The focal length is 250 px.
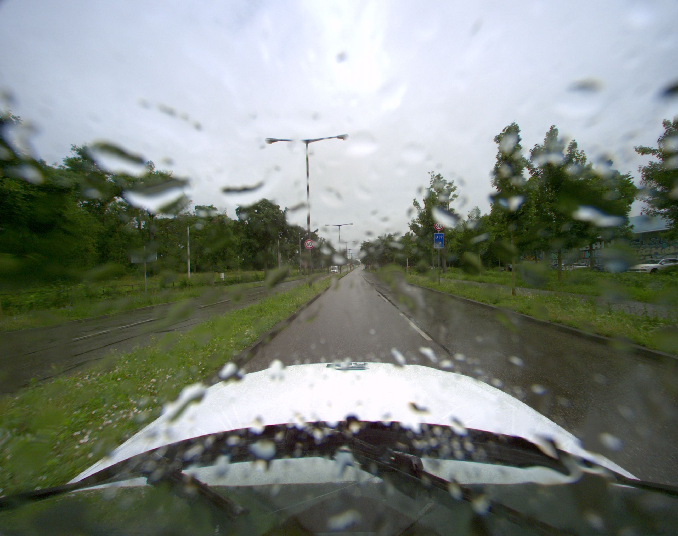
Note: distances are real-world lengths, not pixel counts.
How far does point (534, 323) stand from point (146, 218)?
138 feet

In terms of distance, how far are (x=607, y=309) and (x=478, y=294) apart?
4.93 metres

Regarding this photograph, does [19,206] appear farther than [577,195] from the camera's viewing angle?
No

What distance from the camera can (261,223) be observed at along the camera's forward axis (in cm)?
2808

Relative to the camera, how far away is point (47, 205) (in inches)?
385

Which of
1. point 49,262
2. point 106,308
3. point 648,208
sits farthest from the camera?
point 49,262

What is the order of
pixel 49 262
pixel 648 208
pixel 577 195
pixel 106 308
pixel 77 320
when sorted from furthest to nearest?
pixel 49 262 > pixel 648 208 > pixel 577 195 > pixel 106 308 > pixel 77 320

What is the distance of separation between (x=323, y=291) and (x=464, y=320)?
1005 centimetres

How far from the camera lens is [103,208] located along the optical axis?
3472 centimetres

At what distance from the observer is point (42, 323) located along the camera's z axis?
901 centimetres

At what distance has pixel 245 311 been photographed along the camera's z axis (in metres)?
7.58

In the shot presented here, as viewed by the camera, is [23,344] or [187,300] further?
[187,300]

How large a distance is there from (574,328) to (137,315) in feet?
55.7

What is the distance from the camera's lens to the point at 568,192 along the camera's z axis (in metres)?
13.0

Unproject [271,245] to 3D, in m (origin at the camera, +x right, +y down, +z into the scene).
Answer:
(-10.62, -3.13, 37.45)

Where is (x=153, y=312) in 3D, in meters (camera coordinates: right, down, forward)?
(-10.36, 2.47, 13.84)

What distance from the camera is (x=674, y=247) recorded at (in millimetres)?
30378

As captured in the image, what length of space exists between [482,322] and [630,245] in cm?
4598

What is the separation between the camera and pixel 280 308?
7957 mm

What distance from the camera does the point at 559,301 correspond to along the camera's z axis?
7.15m

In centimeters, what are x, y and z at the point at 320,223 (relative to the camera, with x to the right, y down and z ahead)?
(-151, -279, 1663)

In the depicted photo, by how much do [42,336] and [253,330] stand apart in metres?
9.61

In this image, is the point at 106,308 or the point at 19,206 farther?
the point at 106,308
